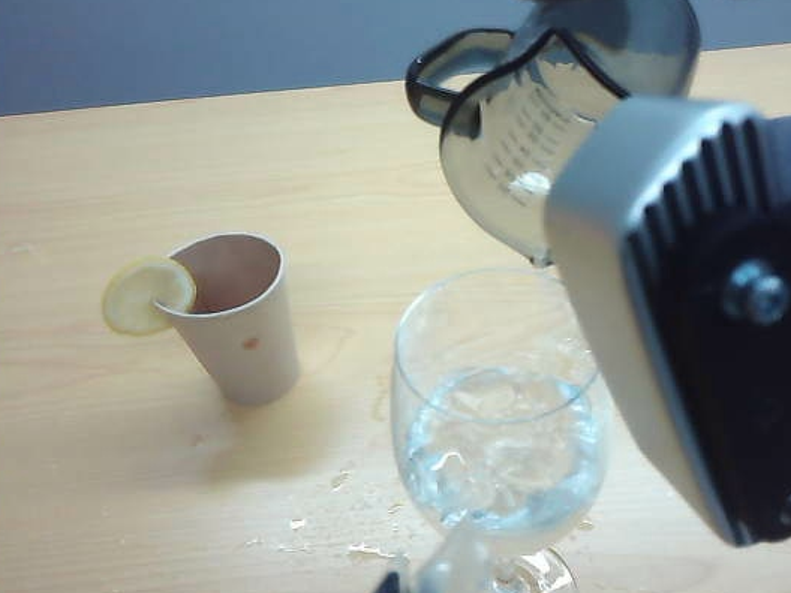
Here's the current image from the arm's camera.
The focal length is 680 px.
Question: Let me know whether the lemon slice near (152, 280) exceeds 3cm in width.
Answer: yes

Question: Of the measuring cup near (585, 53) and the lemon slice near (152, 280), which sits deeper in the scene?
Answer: lemon slice

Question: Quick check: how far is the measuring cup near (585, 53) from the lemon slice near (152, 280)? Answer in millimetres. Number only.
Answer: 297

